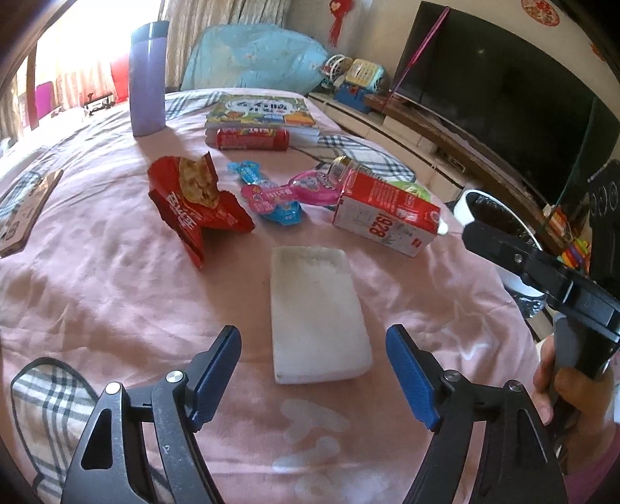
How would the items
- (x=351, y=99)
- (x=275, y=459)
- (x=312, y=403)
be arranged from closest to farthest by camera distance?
(x=275, y=459)
(x=312, y=403)
(x=351, y=99)

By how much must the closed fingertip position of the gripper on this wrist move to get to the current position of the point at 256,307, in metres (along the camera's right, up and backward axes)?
(-0.037, 0.008, -0.019)

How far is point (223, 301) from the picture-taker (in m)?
0.147

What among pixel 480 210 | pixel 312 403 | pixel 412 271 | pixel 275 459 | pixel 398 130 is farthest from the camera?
pixel 398 130

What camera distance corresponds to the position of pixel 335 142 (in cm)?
33.5

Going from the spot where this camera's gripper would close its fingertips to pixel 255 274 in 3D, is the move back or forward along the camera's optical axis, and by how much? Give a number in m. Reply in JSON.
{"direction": "forward", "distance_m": 0.034}

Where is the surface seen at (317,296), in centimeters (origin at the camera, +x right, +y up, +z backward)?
(0.2, -1.7, -13.0)

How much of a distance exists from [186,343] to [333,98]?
1650 millimetres

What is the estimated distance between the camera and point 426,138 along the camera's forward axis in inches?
36.77

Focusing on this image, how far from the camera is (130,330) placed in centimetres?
11.5

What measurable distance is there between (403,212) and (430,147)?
3.583 ft

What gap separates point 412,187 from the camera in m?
0.243

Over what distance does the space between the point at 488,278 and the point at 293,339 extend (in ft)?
0.754

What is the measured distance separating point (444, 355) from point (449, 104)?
1351 mm

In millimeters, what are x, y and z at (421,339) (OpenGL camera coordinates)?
(80, -55, -160)

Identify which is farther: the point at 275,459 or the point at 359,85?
the point at 359,85

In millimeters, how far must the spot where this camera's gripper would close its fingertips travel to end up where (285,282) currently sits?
30

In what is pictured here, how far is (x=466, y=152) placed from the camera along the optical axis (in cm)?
83.7

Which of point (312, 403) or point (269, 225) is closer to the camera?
point (312, 403)

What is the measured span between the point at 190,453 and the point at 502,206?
494 millimetres

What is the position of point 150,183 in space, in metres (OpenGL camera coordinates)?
(-0.110, 0.055, -0.126)

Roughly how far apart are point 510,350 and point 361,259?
180 mm

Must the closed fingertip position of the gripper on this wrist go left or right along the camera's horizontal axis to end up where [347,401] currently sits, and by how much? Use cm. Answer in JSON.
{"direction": "right", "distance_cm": 2.0}

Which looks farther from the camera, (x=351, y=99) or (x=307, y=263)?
(x=351, y=99)

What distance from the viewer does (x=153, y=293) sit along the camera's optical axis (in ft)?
0.448

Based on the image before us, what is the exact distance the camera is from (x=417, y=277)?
19.7 centimetres

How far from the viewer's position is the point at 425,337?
0.161m
